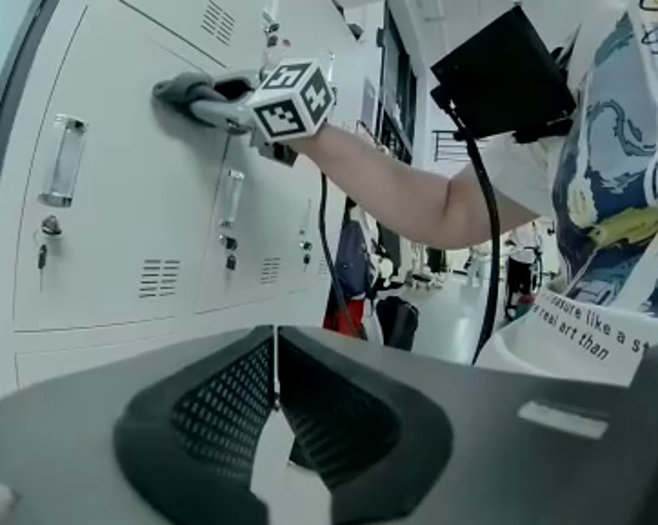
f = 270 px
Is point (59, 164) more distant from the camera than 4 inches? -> Yes.
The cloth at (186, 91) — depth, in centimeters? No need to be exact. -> 28 centimeters from the camera.
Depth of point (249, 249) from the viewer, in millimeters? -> I'd estimate 551 millimeters.
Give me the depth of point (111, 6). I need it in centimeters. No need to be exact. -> Maybe 18 centimeters.
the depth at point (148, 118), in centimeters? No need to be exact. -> Its depth is about 29 centimeters.
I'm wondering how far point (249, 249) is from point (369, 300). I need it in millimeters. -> Roughly 1145 millimeters.
